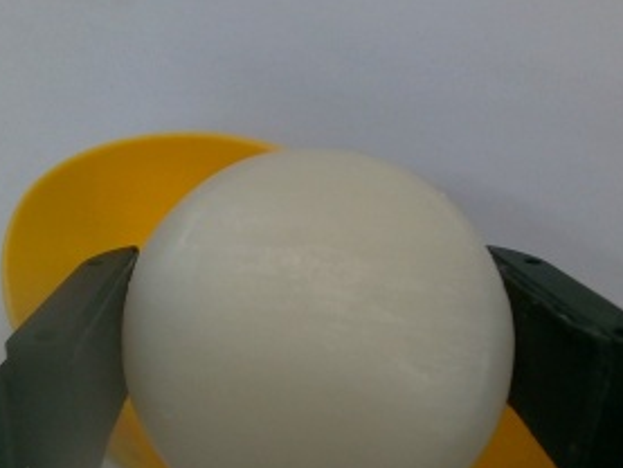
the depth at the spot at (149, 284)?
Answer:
7.1 cm.
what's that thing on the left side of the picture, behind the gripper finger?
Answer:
it looks like a yellow bowl or cup with a rounded rim.
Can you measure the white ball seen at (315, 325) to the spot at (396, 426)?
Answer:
1.7 cm.
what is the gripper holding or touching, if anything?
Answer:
it's got a smooth, off-white ball-shaped object between its fingers.
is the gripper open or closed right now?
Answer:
it's partly closed, with its fingers held apart by a wide round object.
